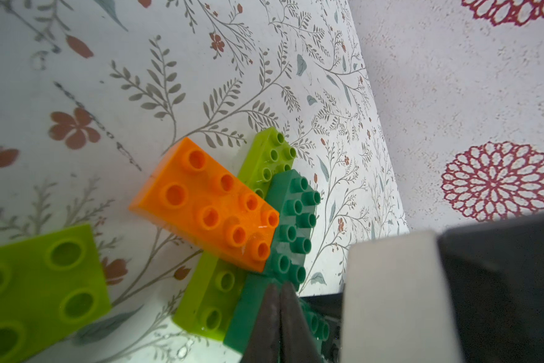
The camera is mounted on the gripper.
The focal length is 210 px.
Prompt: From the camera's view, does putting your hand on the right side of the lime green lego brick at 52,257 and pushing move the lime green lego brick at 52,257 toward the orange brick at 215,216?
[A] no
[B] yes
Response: A

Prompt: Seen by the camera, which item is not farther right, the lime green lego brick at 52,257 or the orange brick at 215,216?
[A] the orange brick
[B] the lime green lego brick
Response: B

